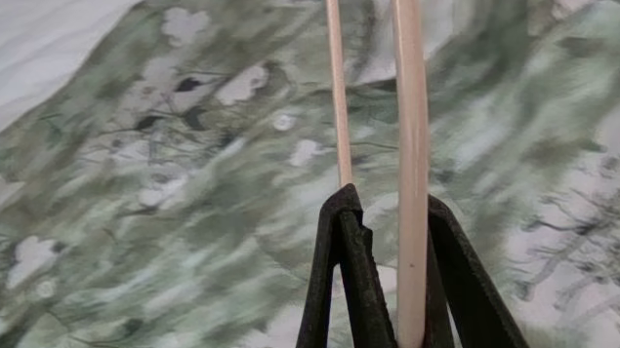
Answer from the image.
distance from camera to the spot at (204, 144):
19in
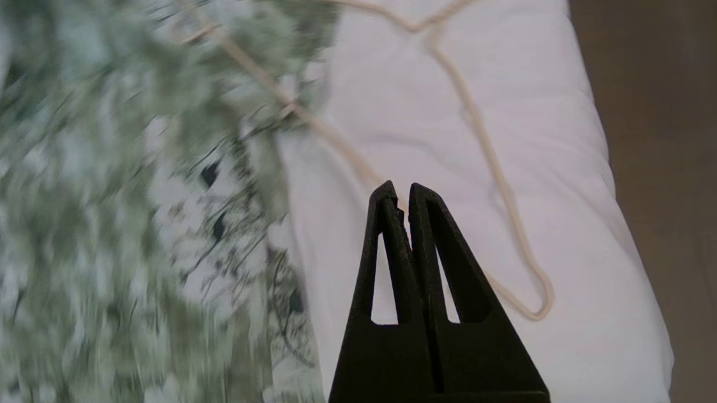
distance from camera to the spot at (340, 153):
13in
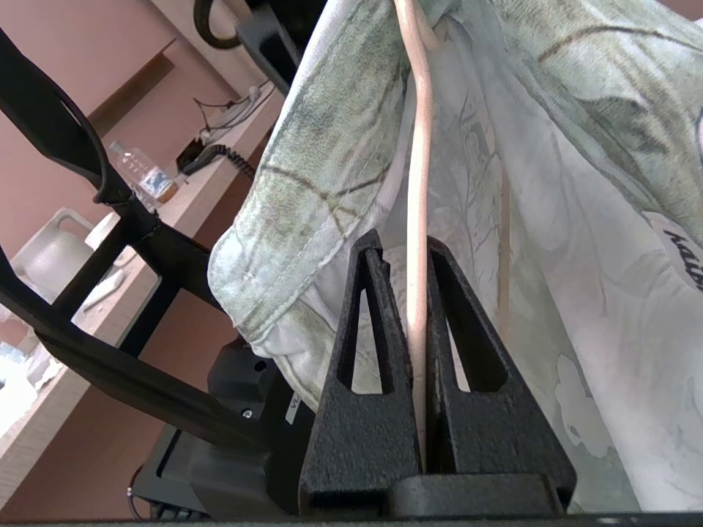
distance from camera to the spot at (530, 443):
3in
